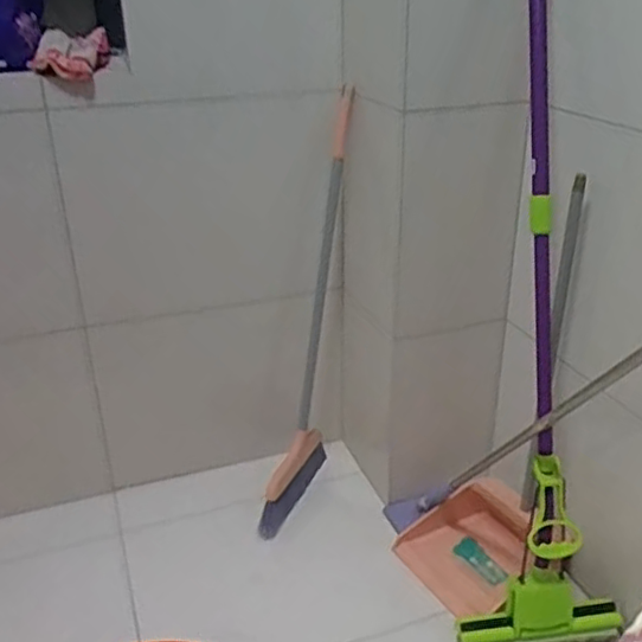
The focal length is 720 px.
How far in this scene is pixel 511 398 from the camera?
1.51 metres

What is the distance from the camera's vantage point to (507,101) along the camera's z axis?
1.31 m

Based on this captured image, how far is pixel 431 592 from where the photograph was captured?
4.245 ft

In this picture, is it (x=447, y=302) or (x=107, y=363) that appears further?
(x=107, y=363)

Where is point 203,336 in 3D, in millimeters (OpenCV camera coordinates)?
(-277, 38, 1687)

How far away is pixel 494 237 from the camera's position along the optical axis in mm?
1402

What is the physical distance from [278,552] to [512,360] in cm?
62.0

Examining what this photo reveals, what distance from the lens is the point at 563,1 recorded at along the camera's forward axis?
3.997 feet

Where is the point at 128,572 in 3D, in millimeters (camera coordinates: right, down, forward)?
(-388, 507, 1448)

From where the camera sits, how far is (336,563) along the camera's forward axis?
1407 millimetres

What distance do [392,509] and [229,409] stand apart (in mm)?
465

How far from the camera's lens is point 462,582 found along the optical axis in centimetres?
130.7

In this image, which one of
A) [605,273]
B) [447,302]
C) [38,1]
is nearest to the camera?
[605,273]

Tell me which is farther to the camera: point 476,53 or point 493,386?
point 493,386

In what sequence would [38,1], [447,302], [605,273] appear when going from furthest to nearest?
[38,1] → [447,302] → [605,273]

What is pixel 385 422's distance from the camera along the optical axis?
4.923 feet

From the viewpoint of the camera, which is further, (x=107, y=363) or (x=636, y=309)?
(x=107, y=363)

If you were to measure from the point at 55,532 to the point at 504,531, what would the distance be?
0.97m

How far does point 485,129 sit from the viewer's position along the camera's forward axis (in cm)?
132.6

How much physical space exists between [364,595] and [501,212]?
77.0cm

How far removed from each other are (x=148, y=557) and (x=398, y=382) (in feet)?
2.07

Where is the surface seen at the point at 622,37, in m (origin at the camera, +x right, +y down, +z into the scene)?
(0.510, -0.480, 1.225)

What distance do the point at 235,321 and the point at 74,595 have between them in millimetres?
666
